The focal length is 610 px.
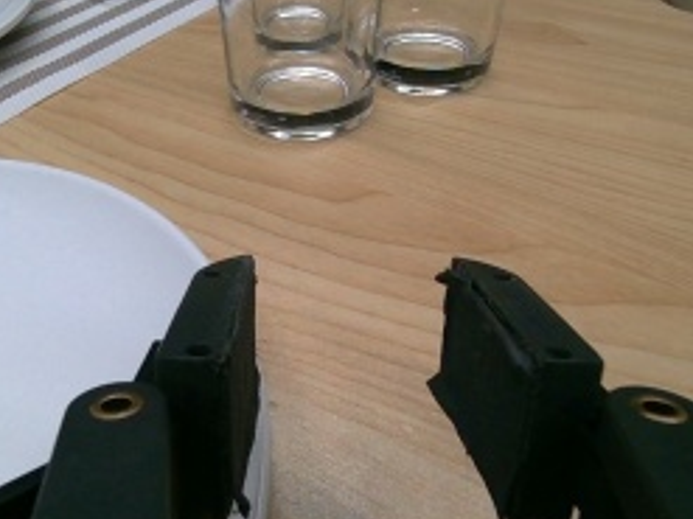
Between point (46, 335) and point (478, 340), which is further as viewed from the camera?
point (46, 335)

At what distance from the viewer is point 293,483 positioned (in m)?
0.129

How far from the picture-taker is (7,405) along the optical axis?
138 mm

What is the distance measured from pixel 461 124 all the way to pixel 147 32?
17.0 cm

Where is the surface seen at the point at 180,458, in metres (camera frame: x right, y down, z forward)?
(-0.021, 0.025, 0.075)

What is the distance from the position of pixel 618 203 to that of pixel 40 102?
228 millimetres

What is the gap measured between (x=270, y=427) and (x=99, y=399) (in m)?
0.061

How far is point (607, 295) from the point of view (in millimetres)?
176

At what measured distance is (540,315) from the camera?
8.6cm

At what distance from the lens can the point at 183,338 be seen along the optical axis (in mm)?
78

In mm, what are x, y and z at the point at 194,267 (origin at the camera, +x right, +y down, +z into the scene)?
(-37, 2, 145)

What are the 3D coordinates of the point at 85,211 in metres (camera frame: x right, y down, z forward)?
(-0.073, -0.013, 0.165)

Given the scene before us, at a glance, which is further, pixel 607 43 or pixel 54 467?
pixel 607 43

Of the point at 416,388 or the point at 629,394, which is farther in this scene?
the point at 416,388

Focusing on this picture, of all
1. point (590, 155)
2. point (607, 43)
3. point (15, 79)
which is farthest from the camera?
point (607, 43)

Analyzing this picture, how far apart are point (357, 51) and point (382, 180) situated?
4.6 cm

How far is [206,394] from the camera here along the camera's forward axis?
0.241ft

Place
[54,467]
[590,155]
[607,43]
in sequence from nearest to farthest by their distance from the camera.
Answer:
1. [54,467]
2. [590,155]
3. [607,43]

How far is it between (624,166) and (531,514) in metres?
0.177

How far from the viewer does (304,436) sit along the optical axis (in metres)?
0.138

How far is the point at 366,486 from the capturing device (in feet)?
0.425

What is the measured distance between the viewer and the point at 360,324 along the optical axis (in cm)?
16.5

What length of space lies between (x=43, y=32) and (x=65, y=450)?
0.304 meters
